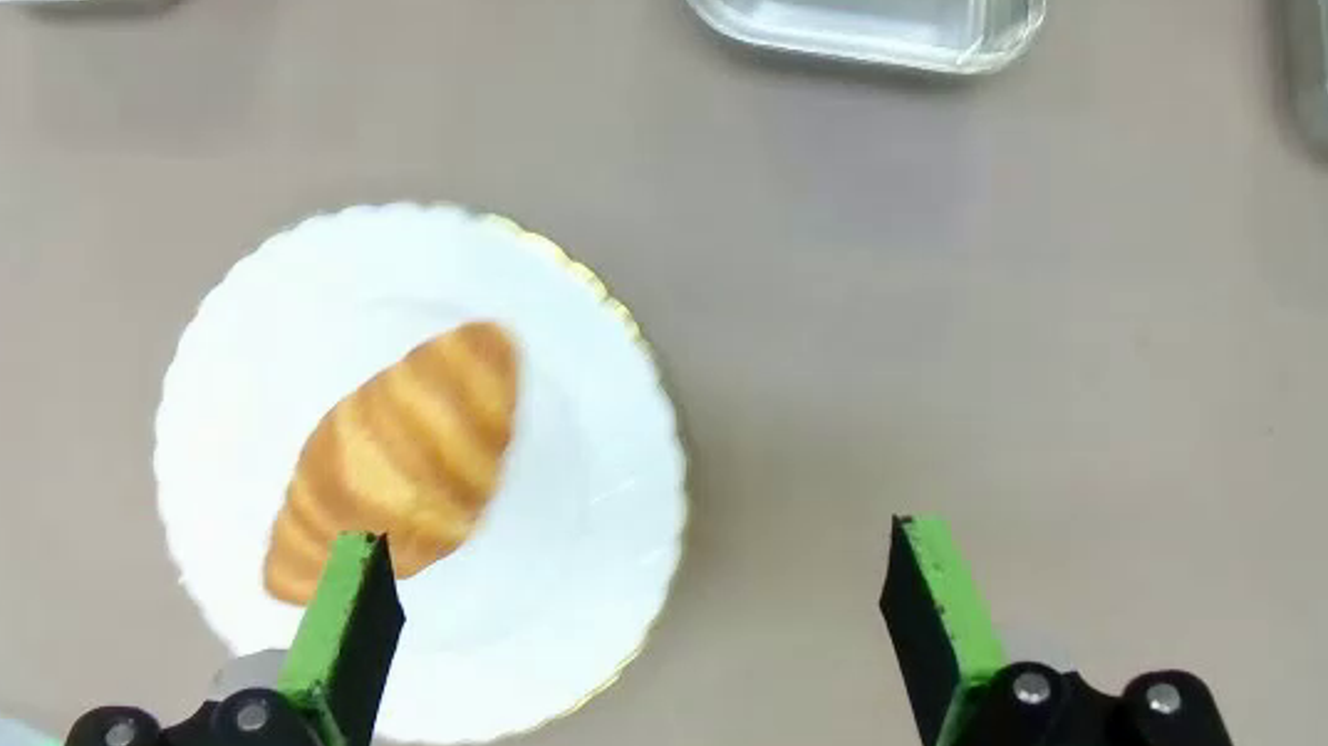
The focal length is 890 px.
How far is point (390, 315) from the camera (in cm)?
34.4
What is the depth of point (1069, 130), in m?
0.322
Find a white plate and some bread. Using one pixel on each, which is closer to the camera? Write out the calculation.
White plate: pixel (541, 605), depth ≈ 33.8 cm
Bread: pixel (405, 454), depth ≈ 30.6 cm
Compare the depths: 30.6 < 33.8
Answer: bread
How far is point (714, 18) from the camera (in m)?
0.285
